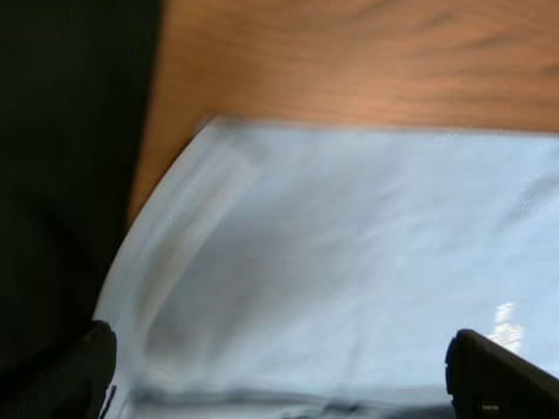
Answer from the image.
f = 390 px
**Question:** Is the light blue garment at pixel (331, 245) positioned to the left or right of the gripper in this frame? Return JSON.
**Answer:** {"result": "right"}

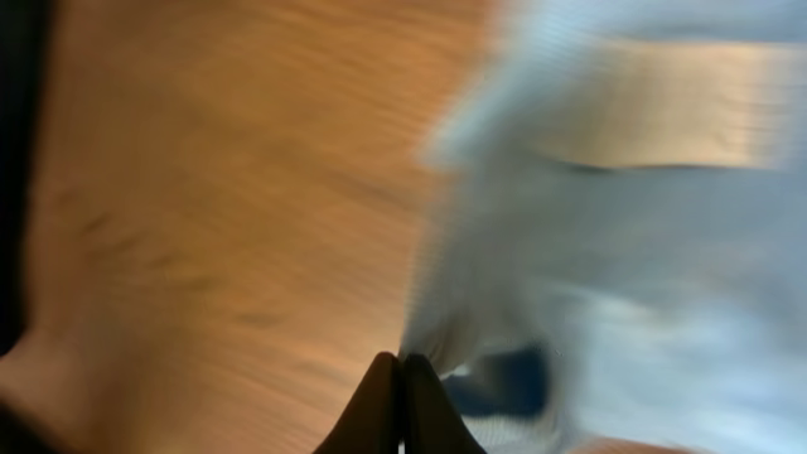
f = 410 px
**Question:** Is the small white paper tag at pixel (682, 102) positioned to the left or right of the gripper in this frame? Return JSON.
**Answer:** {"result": "right"}

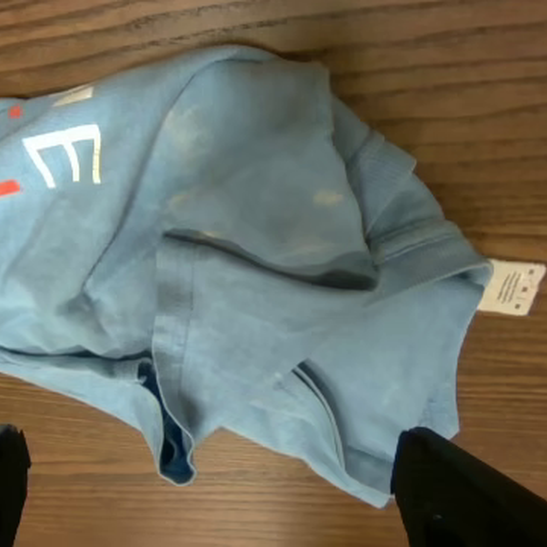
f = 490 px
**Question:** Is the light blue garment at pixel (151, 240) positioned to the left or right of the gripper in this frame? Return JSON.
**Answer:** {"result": "left"}

